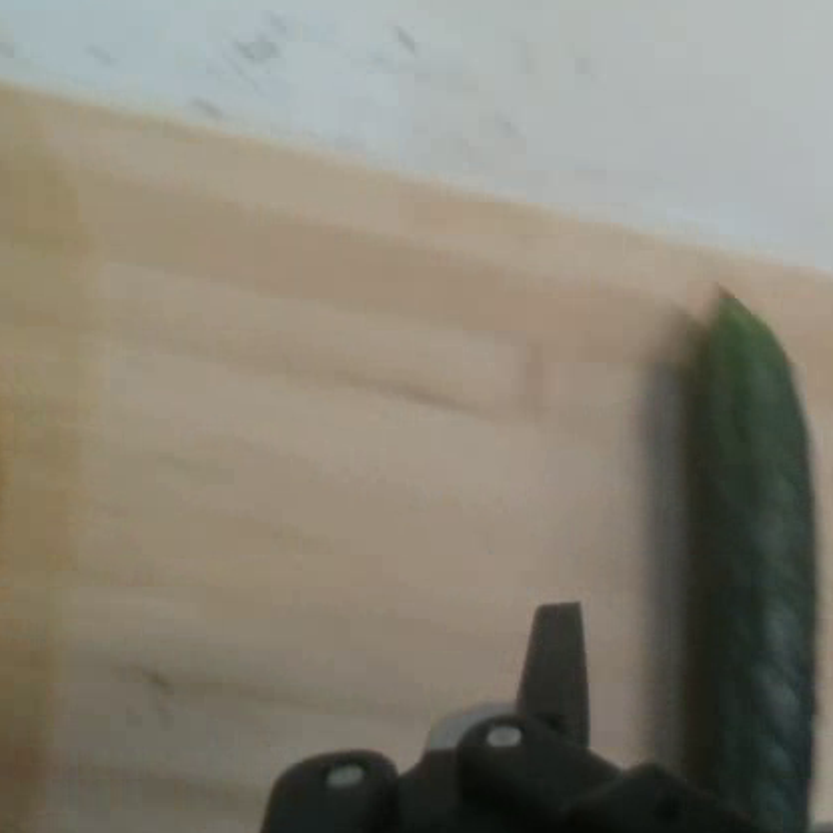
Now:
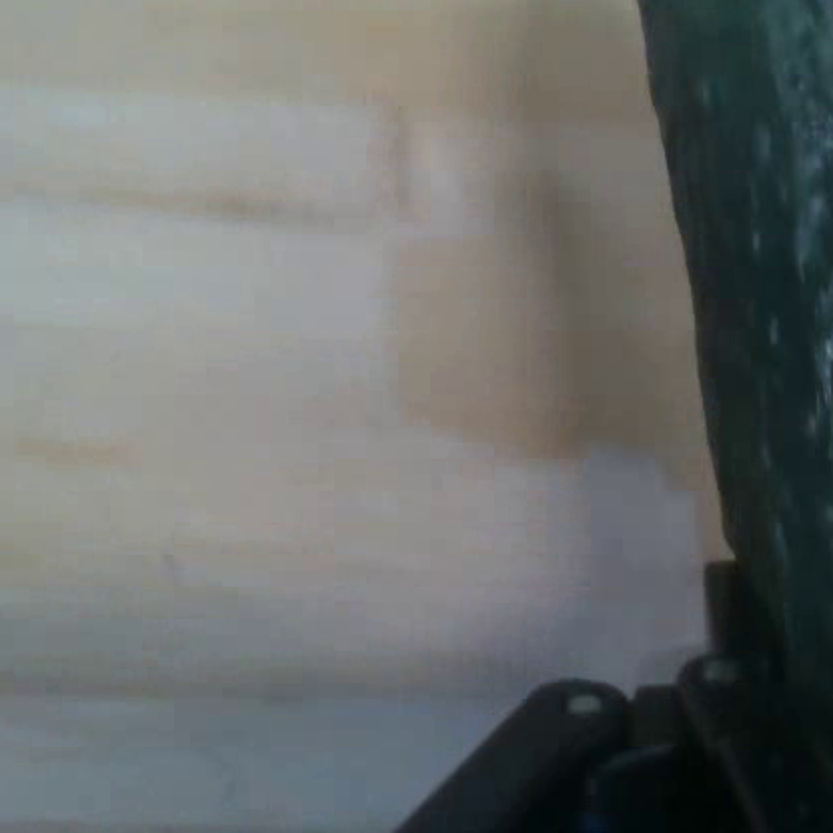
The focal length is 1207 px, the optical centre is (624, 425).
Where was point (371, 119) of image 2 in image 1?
[523, 355]
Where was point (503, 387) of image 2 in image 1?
[585, 543]
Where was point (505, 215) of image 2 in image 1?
[601, 429]
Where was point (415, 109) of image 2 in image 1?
[552, 352]
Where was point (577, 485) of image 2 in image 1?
[624, 615]
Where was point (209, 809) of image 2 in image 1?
hidden
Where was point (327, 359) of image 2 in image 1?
[473, 509]
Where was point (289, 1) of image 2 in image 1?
[481, 271]
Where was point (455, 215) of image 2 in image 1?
[568, 425]
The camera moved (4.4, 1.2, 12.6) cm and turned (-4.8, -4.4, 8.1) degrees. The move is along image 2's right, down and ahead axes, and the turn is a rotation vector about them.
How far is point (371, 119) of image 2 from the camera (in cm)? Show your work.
In image 1: (523, 355)
Lens distortion: small
Without the rotation = (523, 355) rotated by (4.8, 4.4, -8.1) degrees = (599, 262)
Disparity in x = 599 - 371 = 228 px
Pixels from centre = 599 - 624 = -25 px
Depth = (focal length * move right - pixels from centre * move ahead) / disparity = (1207 * 4.4 - (-25) * 12.6) / 228 = (5310.8 - (-315)) / 228 = 5625.8 / 228 = 24.7 cm
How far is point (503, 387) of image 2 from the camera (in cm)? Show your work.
In image 1: (585, 543)
Lens distortion: small
Without the rotation = (585, 543) rotated by (4.8, 4.4, -8.1) degrees = (687, 440)
Disparity in x = 687 - 503 = 184 px
Pixels from centre = 687 - 624 = 63 px
Depth = (focal length * move right - pixels from centre * move ahead) / disparity = (1207 * 4.4 - 63 * 12.6) / 184 = (5310.8 - 793.8) / 184 = 4517 / 184 = 24.5 cm
